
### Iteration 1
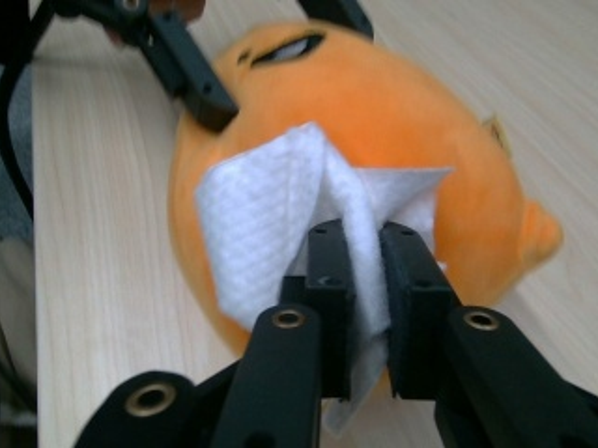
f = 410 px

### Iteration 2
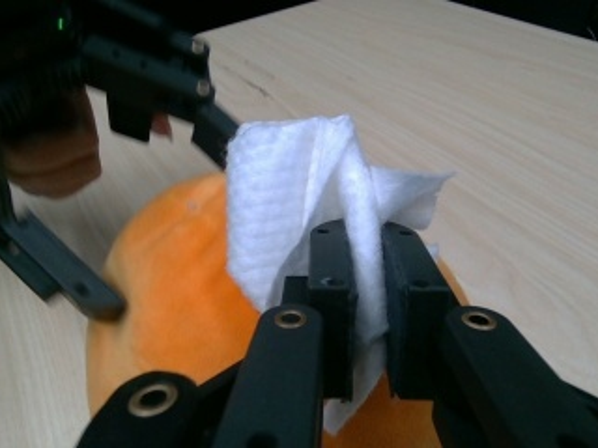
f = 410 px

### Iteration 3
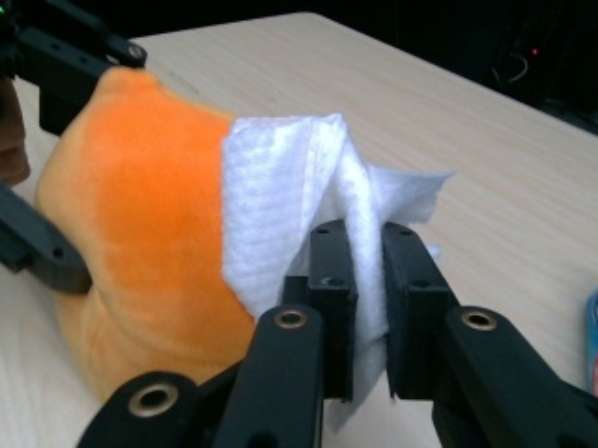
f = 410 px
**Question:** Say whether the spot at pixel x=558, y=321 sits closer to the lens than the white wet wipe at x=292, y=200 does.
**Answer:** No.

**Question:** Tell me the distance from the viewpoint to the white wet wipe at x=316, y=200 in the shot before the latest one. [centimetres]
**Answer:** 10 centimetres.

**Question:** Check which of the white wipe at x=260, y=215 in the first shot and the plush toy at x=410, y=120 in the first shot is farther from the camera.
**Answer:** The plush toy.

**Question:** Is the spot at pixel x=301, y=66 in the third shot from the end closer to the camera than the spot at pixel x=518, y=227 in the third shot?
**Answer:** Yes.

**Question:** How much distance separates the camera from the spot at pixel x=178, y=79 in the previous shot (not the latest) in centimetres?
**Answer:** 16 centimetres.

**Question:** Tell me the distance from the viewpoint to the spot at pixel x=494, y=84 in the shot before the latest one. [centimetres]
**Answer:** 37 centimetres.

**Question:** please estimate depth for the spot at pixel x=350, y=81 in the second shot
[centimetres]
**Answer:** 40 centimetres.

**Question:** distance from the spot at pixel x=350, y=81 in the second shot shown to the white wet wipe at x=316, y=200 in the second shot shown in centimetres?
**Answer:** 33 centimetres.

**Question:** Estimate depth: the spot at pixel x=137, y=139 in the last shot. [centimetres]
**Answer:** 13 centimetres.

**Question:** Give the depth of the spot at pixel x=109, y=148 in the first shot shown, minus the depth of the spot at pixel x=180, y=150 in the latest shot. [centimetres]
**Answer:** 11 centimetres.

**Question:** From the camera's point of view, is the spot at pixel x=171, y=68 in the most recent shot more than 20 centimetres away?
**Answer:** Yes.

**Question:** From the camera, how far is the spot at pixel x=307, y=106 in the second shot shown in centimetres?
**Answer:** 36 centimetres.

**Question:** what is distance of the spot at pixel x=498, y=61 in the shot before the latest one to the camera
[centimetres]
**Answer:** 41 centimetres.

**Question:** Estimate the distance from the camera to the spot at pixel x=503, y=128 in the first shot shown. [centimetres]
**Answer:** 27 centimetres.

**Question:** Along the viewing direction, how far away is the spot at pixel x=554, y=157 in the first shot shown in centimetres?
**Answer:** 25 centimetres.

